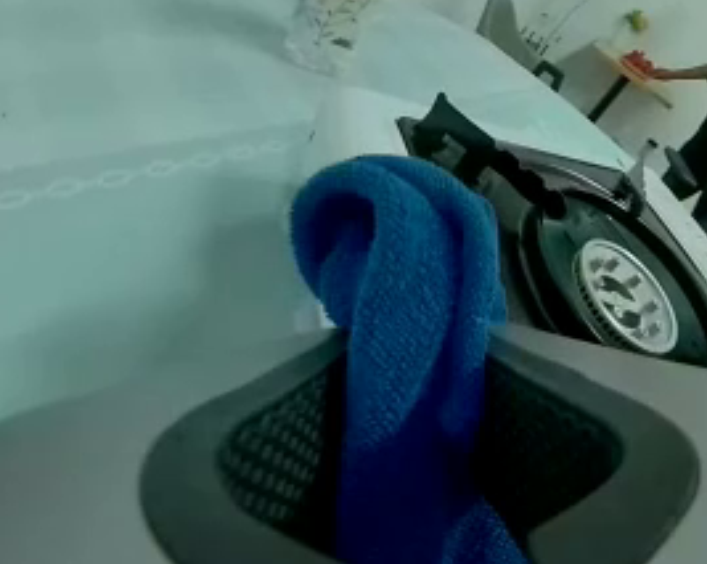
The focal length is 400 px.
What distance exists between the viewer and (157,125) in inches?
9.22

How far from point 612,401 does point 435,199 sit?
0.194 feet

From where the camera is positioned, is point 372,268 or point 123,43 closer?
point 372,268

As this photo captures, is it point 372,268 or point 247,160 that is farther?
point 247,160

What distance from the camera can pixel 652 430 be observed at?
0.196 ft

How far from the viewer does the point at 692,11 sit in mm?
1598

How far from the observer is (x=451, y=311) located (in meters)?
0.10

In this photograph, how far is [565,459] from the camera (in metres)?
0.08

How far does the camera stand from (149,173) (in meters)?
0.21

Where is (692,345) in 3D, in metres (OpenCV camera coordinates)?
(0.170, 0.046, 0.175)

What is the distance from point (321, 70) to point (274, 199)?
175 mm

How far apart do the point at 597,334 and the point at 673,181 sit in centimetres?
146.7

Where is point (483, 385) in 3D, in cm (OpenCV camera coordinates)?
(3.0, 2.6, 9.6)

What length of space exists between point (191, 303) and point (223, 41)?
0.844ft

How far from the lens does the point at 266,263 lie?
0.22 metres

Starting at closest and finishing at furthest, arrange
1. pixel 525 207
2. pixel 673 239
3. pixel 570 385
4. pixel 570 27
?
pixel 570 385 < pixel 525 207 < pixel 673 239 < pixel 570 27

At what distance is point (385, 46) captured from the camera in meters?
0.44

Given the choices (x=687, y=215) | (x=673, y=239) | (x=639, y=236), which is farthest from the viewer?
(x=687, y=215)

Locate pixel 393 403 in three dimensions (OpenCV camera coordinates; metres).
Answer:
(0.009, 0.028, 0.095)

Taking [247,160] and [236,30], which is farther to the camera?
[236,30]

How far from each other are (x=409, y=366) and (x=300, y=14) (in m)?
0.33

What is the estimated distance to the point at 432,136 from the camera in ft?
0.61

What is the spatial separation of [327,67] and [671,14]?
2833mm
